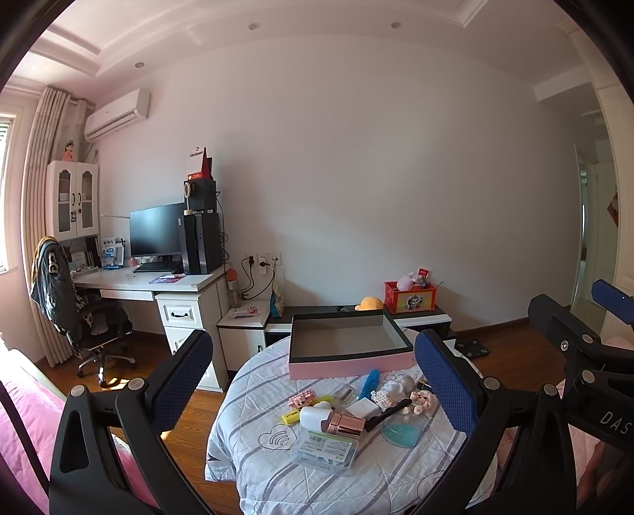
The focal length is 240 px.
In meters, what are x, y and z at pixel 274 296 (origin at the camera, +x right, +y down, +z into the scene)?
(-0.239, 0.223, 1.515)

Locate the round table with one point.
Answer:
(253,471)

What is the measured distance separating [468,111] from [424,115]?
0.48 metres

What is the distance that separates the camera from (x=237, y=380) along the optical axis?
47.8 cm

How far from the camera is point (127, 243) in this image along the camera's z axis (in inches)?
66.66

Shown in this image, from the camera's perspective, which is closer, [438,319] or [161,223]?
[438,319]

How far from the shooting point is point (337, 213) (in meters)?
1.63

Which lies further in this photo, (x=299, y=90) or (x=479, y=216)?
(x=479, y=216)

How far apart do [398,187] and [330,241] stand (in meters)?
0.62

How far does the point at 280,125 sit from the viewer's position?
153.4cm

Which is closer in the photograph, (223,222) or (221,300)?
(221,300)

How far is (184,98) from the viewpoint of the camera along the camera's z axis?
148.1cm

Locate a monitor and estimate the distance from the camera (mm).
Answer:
(157, 231), 1501 mm

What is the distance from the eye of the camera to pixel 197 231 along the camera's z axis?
1.32 meters

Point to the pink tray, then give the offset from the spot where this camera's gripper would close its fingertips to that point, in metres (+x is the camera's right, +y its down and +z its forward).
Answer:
(349, 358), offset (0.079, 0.172, 0.355)

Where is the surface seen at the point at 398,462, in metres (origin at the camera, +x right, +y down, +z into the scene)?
(0.127, 0.297, 0.252)

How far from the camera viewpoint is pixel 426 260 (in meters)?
1.68

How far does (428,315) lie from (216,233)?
58.99 inches

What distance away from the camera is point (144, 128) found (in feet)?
5.00

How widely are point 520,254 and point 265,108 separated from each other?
8.225 ft
